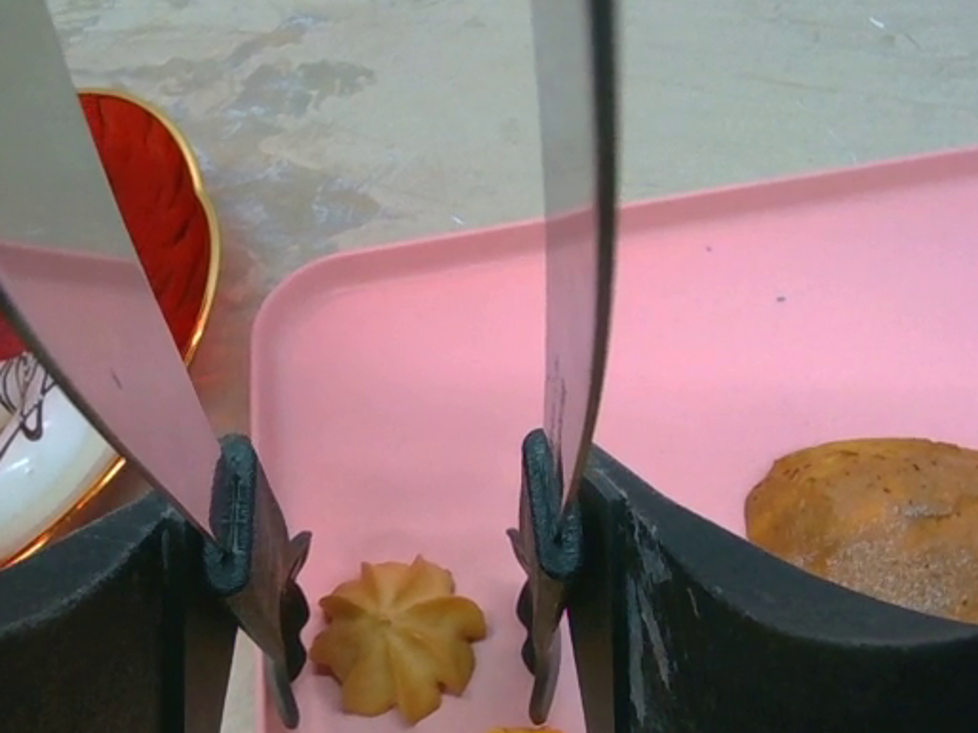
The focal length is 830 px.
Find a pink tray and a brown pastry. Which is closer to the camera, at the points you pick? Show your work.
Pink tray: pixel (948, 294), depth ≈ 26.3 cm
Brown pastry: pixel (392, 650), depth ≈ 21.2 cm
Comparison: 21.2 < 26.3
Closer: brown pastry
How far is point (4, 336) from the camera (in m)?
0.30
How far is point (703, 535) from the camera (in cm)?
9.6
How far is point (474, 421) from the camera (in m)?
0.26
